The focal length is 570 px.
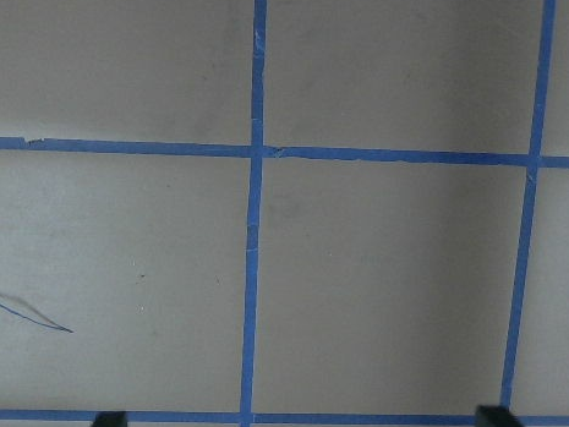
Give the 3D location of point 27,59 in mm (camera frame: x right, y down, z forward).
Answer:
(-206, -124, 448)

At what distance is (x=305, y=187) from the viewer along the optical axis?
1.592 ft

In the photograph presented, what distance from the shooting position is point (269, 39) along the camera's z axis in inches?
18.25

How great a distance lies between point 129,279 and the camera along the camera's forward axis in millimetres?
484

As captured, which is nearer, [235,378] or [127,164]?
[127,164]

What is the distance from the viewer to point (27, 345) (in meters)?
0.485

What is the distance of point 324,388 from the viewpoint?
51.6 cm

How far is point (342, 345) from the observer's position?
51.1cm

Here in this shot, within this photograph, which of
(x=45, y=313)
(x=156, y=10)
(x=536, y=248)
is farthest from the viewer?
(x=536, y=248)

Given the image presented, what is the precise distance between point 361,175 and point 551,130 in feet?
0.546

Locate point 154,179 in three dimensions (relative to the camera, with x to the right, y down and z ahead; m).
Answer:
(-0.109, -0.029, 0.472)

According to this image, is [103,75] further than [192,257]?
No

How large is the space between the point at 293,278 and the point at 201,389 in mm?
130

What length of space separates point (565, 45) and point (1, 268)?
0.510 meters

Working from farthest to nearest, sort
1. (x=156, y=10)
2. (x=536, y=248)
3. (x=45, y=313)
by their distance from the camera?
(x=536, y=248) → (x=45, y=313) → (x=156, y=10)

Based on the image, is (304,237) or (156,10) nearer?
(156,10)

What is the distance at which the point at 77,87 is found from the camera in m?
0.455

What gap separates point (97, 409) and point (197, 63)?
31.5 cm

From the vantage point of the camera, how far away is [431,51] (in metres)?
0.477

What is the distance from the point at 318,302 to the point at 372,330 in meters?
0.055

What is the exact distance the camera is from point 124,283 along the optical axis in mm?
484

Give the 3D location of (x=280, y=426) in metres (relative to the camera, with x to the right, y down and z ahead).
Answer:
(-0.003, 0.194, 0.518)

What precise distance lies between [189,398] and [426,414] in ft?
0.714
